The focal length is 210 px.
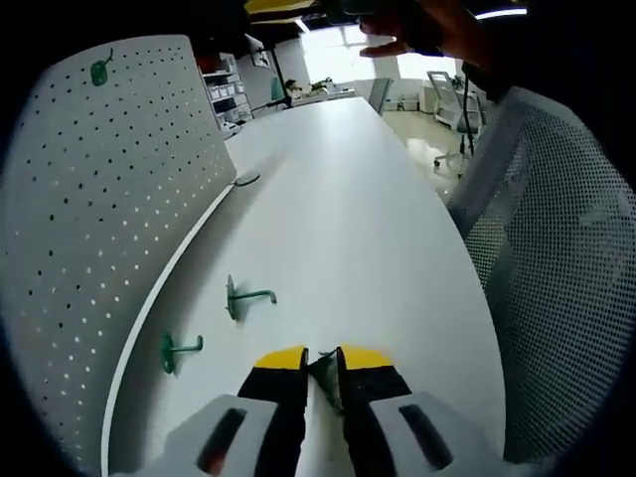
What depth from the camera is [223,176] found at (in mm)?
372

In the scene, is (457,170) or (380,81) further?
(457,170)

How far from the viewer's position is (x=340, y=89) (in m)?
3.013

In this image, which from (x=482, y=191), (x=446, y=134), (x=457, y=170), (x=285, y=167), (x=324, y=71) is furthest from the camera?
(x=324, y=71)

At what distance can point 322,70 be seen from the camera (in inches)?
151.39

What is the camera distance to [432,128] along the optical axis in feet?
10.012

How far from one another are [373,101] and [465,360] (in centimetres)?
118.0

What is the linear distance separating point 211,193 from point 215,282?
20.6cm

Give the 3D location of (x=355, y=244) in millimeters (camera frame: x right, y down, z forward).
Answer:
(35, -2, 209)

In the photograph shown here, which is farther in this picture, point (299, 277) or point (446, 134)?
point (446, 134)

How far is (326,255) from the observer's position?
8.17 inches

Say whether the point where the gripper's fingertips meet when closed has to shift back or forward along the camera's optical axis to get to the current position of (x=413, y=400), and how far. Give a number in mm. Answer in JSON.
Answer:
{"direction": "back", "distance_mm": 75}

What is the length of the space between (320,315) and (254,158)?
0.500m

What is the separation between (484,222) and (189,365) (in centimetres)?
33.3

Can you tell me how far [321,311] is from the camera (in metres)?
0.165

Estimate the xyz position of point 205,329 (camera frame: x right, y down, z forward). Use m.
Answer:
(-0.111, 0.079, 0.170)

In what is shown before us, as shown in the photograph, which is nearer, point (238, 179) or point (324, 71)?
point (238, 179)

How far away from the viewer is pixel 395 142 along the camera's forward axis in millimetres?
407

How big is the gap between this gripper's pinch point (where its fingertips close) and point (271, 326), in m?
0.056

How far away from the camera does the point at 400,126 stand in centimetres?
329.2

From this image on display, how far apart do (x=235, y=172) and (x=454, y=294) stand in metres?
0.447

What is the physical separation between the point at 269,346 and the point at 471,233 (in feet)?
0.780

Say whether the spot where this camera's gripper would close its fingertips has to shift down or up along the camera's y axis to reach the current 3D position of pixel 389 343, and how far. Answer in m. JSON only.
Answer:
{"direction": "down", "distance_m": 0.018}

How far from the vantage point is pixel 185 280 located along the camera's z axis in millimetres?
226

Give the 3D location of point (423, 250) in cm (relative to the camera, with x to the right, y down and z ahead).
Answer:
(9.9, 0.3, 18.4)

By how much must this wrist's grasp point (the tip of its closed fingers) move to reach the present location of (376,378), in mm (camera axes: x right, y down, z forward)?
(24, 0, -57)

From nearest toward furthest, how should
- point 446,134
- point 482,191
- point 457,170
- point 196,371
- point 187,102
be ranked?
point 196,371 → point 482,191 → point 187,102 → point 457,170 → point 446,134
